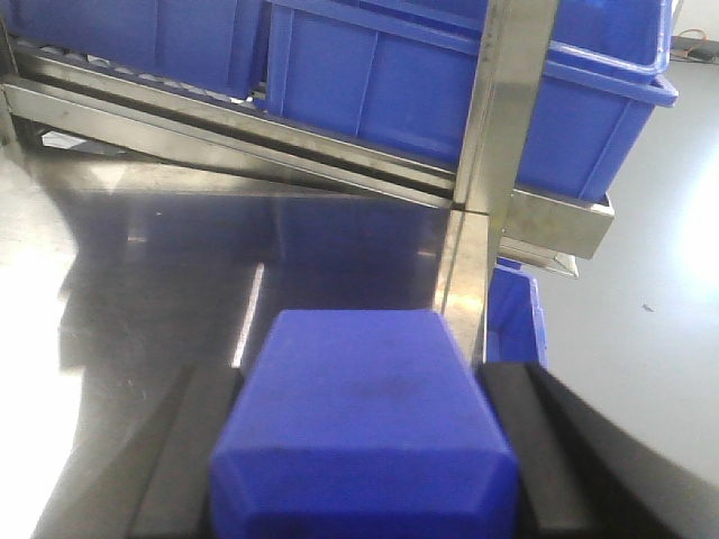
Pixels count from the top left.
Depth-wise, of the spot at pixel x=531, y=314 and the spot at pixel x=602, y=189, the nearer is the spot at pixel x=602, y=189.
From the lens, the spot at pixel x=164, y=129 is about 672 mm away.
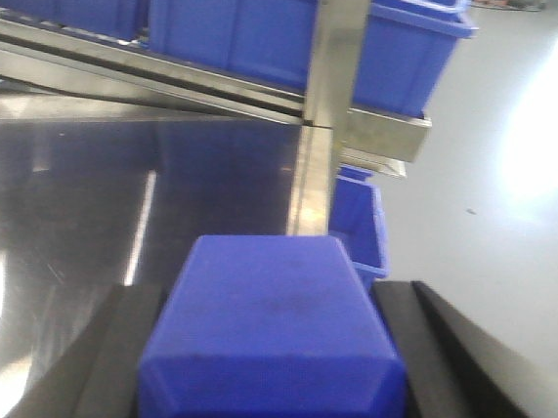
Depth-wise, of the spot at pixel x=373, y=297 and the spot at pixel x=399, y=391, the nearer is the spot at pixel x=399, y=391.
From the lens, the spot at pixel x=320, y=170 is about 592 mm away.
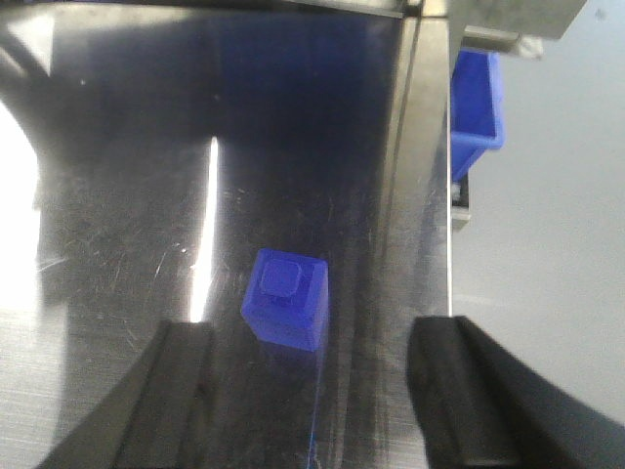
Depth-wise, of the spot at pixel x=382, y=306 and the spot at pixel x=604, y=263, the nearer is the spot at pixel x=382, y=306.
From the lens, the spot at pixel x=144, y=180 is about 409 mm away.
